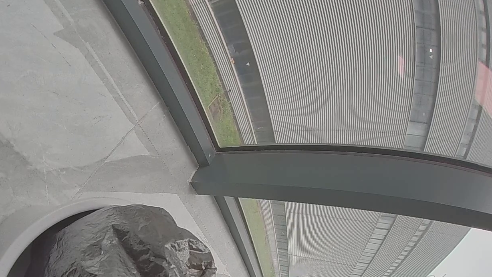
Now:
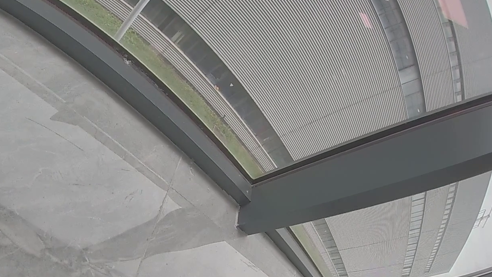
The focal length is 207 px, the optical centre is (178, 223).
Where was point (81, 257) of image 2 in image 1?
[39, 155]
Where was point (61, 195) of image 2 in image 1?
[39, 98]
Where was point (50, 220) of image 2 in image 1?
[22, 115]
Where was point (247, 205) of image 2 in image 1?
[205, 167]
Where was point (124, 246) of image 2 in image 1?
[79, 158]
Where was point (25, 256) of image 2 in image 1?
out of view
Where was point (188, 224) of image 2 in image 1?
[143, 161]
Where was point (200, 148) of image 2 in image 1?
[178, 100]
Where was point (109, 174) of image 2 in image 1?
[86, 94]
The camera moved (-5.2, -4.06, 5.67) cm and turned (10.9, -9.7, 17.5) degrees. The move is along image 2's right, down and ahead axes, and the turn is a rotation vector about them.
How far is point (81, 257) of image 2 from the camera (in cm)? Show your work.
In image 1: (39, 155)
Lens distortion: too large to triangulate
Depth by eye ≈ 31.4 cm
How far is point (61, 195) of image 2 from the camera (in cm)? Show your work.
In image 1: (39, 98)
Lens distortion: too large to triangulate
Depth by eye ≈ 31.1 cm
